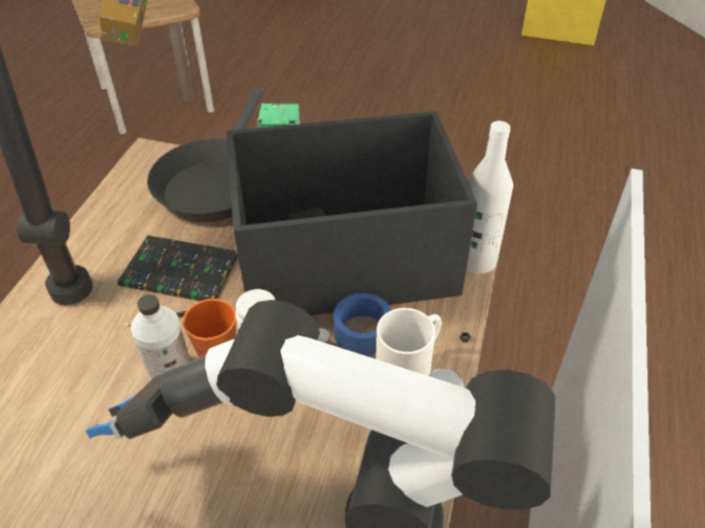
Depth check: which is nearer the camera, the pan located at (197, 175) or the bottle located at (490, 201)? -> bottle
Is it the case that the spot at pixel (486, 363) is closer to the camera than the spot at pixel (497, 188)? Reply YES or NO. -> NO
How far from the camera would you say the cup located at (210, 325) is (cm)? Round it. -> 115
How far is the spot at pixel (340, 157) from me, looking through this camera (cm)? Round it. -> 130
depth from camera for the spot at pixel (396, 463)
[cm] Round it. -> 83
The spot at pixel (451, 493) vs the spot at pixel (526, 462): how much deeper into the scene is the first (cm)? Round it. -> 11
